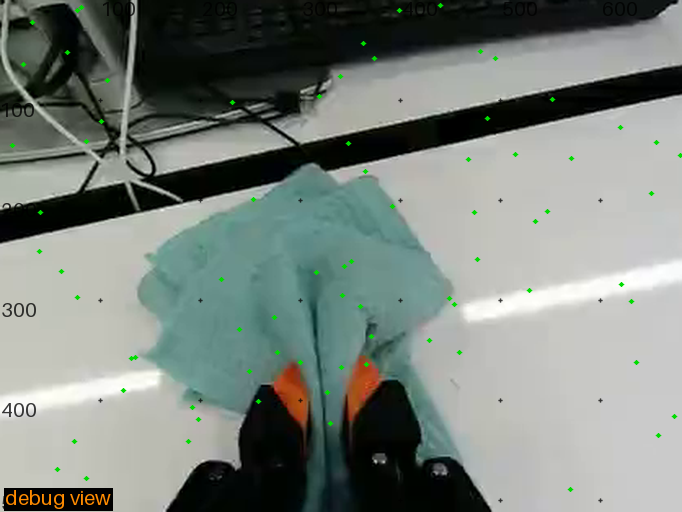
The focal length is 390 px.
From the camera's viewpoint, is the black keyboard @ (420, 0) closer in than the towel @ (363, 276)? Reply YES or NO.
NO
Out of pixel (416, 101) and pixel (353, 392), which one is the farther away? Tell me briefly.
Of pixel (416, 101) and pixel (353, 392), the more remote from the camera is pixel (416, 101).
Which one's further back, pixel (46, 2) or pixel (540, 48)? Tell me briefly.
Of pixel (46, 2) and pixel (540, 48), the one sitting further away is pixel (540, 48).
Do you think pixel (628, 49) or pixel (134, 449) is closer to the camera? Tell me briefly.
Between pixel (628, 49) and pixel (134, 449), the one that comes first in depth is pixel (134, 449).
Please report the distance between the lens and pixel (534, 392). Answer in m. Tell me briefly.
Along the camera's viewing axis, pixel (534, 392) is 0.209 meters out.
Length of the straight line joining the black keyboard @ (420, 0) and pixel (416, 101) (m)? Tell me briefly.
Between the black keyboard @ (420, 0) and pixel (416, 101), the distance is 0.083 meters.
